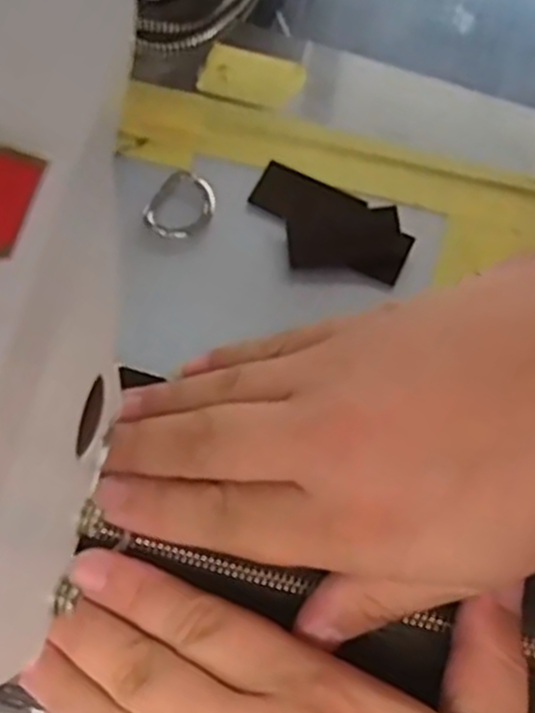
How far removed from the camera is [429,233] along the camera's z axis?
1.019 feet

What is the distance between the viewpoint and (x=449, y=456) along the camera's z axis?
20.2 cm

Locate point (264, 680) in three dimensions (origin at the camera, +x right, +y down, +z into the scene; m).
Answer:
(-0.001, 0.089, 0.211)

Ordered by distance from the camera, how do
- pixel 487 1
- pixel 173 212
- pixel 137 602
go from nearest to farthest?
pixel 137 602 → pixel 173 212 → pixel 487 1

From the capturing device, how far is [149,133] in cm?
31.9

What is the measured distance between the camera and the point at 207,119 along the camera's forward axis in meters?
0.324

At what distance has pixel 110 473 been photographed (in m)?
0.251

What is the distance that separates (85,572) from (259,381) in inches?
3.17

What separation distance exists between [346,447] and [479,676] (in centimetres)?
8.1

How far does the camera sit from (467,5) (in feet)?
1.159

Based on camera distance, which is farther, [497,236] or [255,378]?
[497,236]

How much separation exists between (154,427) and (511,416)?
108 millimetres

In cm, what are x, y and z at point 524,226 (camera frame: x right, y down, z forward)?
(9.7, -4.9, 31.3)

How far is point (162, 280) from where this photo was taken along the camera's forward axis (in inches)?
11.71

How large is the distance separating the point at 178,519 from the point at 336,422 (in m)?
0.060

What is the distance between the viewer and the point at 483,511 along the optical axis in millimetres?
204

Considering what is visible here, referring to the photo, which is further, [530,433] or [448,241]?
[448,241]

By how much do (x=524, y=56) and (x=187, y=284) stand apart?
0.564 feet

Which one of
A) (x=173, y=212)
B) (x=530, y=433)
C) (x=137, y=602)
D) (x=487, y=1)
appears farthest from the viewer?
(x=487, y=1)

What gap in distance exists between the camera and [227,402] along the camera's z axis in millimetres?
240

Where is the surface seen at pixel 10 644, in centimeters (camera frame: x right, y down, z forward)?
(-5.2, 5.9, 15.3)

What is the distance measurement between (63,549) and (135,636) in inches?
2.85
